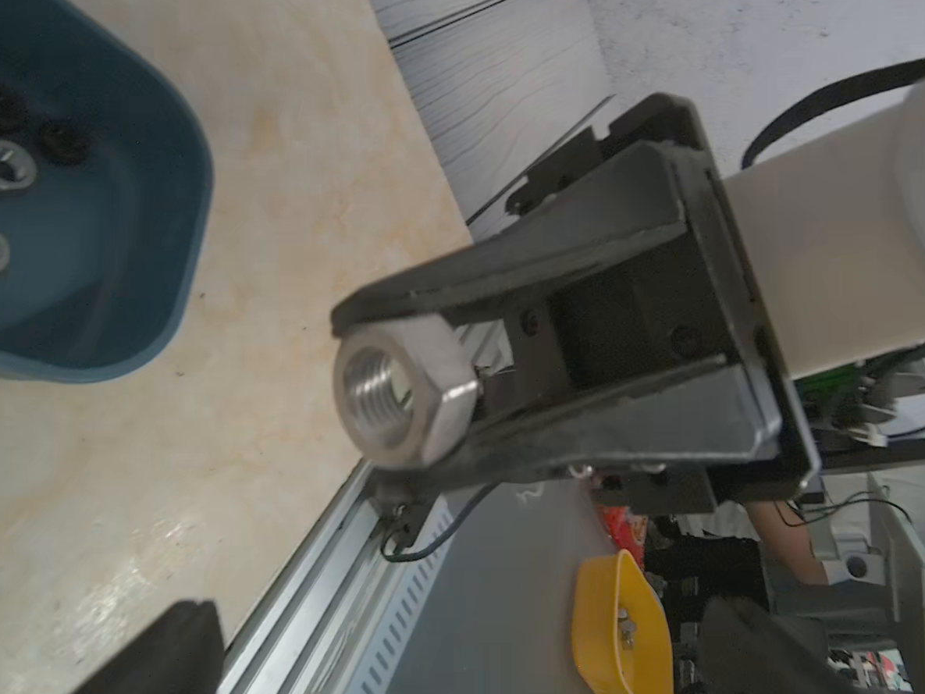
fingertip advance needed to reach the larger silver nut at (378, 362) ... 1.2cm
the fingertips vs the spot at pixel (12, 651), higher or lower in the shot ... higher
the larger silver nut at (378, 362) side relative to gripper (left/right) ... left
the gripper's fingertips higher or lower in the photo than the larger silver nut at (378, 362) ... lower
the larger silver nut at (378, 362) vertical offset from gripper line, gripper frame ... up by 4.2cm
